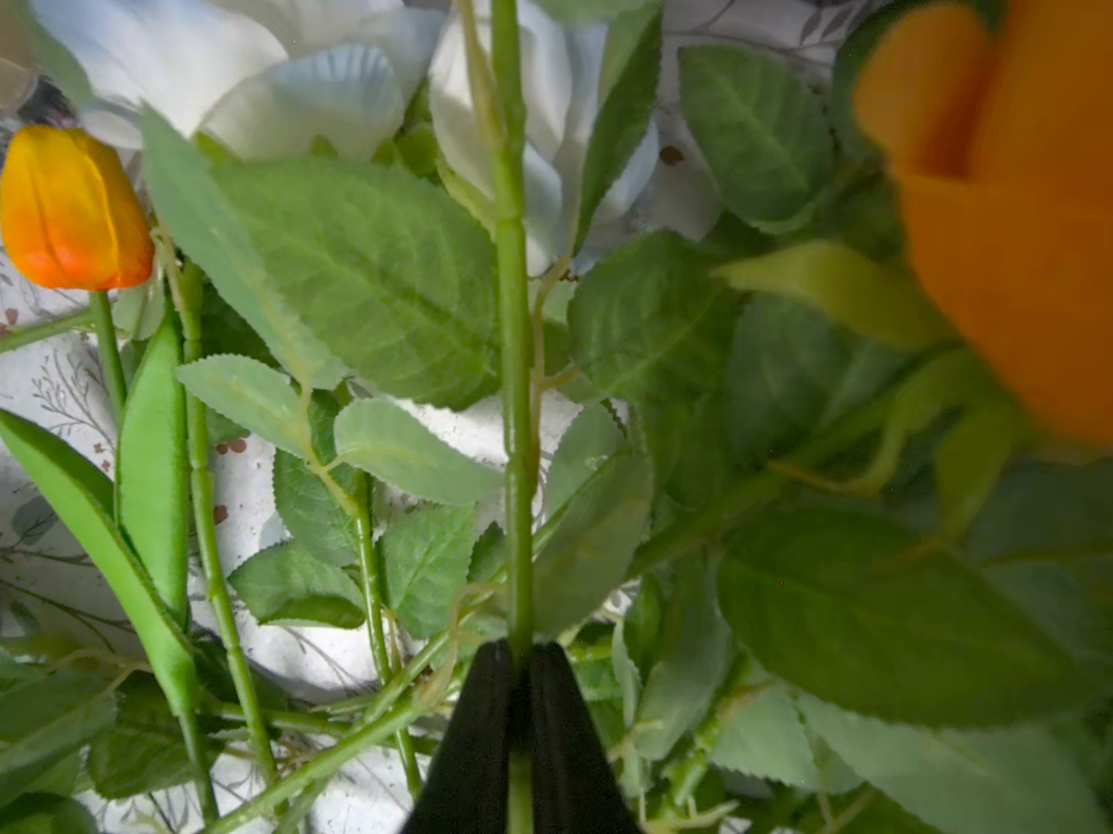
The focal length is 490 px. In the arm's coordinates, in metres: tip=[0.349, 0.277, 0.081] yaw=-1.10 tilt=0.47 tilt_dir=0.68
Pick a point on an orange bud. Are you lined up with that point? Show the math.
Orange bud: at (75, 231)
Going straight down, the gripper lands at: (528, 667)
Offset right in the image ≈ -0.131 m
Offset up in the image ≈ 0.090 m
Image right, in the arm's axes = (cos(yaw), sin(yaw)) = (cos(-1.10), sin(-1.10)) = (0.454, -0.891)
Image up, in the arm's axes = (-sin(yaw), cos(yaw)) = (0.891, 0.454)
Move = offset right × image right + offset up × image up = -0.131 × (0.454, -0.891) + 0.090 × (0.891, 0.454) = (0.021, 0.158) m
Goal = tip + move = (0.349, 0.277) + (0.021, 0.158) = (0.370, 0.435) m
Length of the move = √(0.021² + 0.158²) = 0.159 m
Lined up (within 0.02 m)? 0.159 ≥ 0.02, so no
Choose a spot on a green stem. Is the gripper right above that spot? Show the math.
Green stem: at (186, 282)
Going straight down, the gripper lands at: (528, 667)
Offset right in the image ≈ -0.106 m
Offset up in the image ≈ 0.079 m
Image right, in the arm's axes = (cos(yaw), sin(yaw)) = (cos(-1.10), sin(-1.10)) = (0.454, -0.891)
Image up, in the arm's axes = (-sin(yaw), cos(yaw)) = (0.891, 0.454)
Move = offset right × image right + offset up × image up = -0.106 × (0.454, -0.891) + 0.079 × (0.891, 0.454) = (0.022, 0.130) m
Goal = tip + move = (0.349, 0.277) + (0.022, 0.130) = (0.371, 0.407) m
Length of the move = √(0.022² + 0.130²) = 0.132 m
Lined up (within 0.02 m)? 0.132 ≥ 0.02, so no
